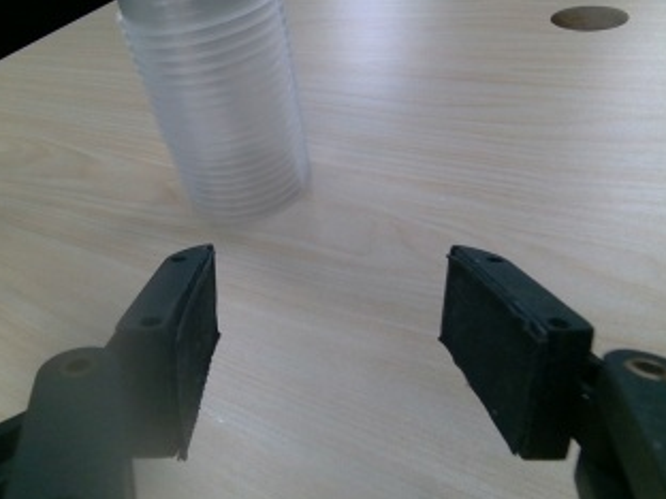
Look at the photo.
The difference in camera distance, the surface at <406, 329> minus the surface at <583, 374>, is 10.6 centimeters.
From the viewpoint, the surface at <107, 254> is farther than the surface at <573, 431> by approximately 15.1 centimeters.
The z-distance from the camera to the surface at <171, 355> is 6.9 centimeters.
